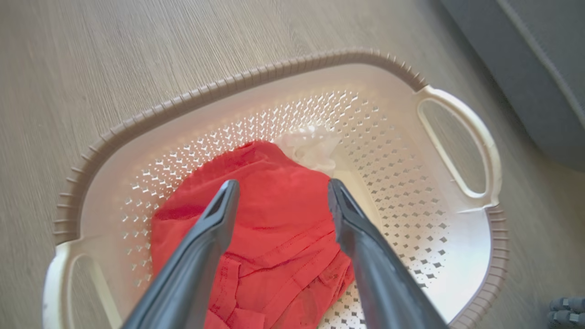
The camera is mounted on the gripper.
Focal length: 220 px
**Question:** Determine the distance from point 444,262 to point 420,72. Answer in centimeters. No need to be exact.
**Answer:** 34 centimetres

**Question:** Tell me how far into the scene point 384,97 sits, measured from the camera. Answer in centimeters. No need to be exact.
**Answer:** 22 centimetres

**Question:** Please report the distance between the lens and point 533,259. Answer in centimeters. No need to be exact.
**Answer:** 35 centimetres

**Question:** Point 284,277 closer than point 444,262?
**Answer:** no

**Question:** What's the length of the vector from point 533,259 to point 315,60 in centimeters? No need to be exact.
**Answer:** 50 centimetres

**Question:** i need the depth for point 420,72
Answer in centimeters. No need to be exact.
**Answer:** 41 centimetres

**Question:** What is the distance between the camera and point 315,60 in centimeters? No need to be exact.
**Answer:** 18 centimetres

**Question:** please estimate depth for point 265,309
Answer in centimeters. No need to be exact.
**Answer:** 21 centimetres

